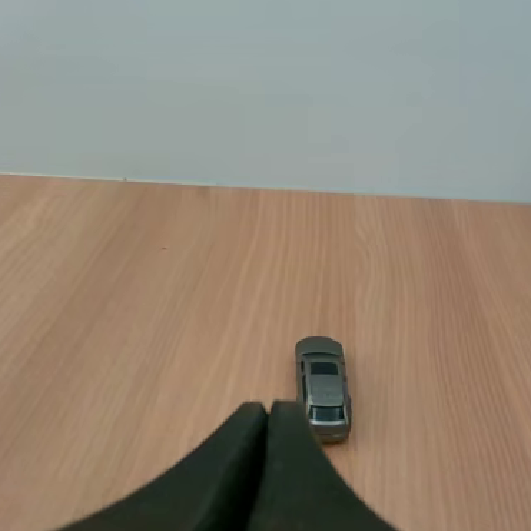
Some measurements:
> What's the depth of the small grey car at (322, 388) in this frame?
about 10.6 in
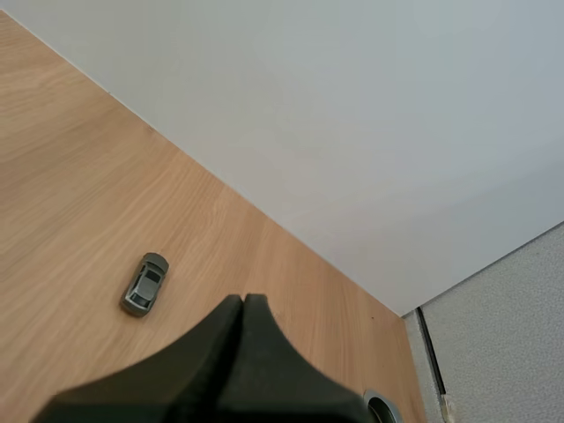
> What's the depth of the car at (139, 295) in this frame?
about 11.4 in
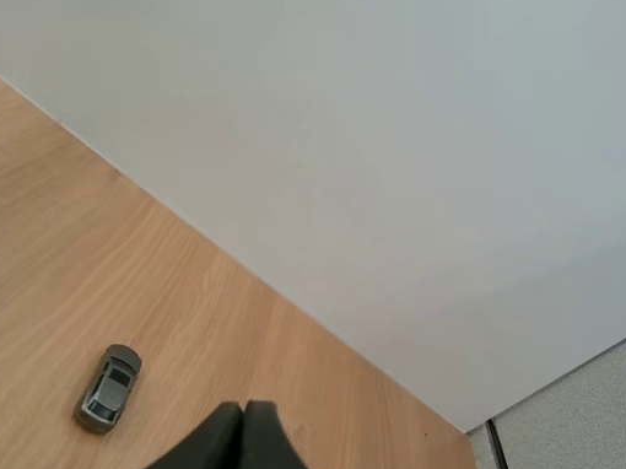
> What's the depth of the small grey toy car at (98, 409) in this frame?
about 11.4 in
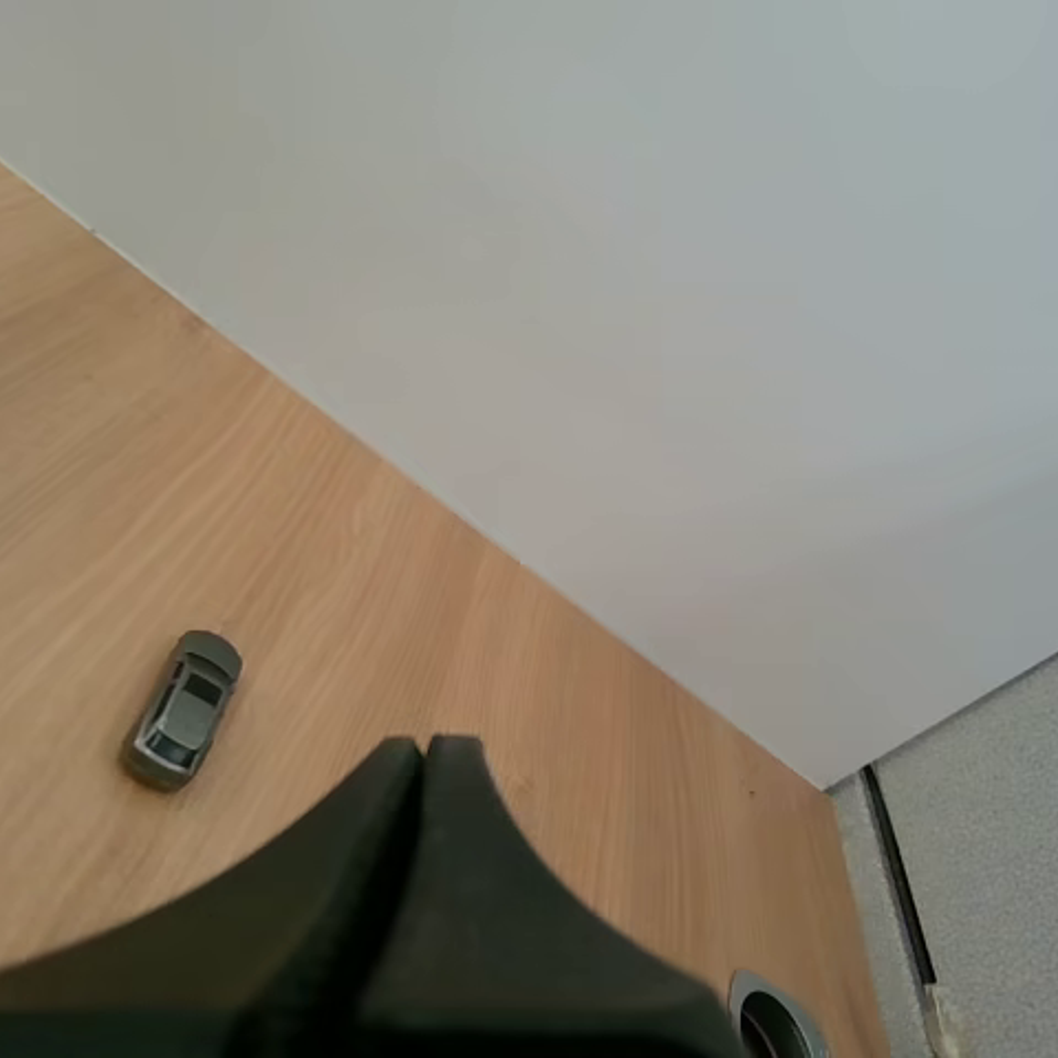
> What's the depth of the car at (170, 743) in this frame?
about 11.5 in
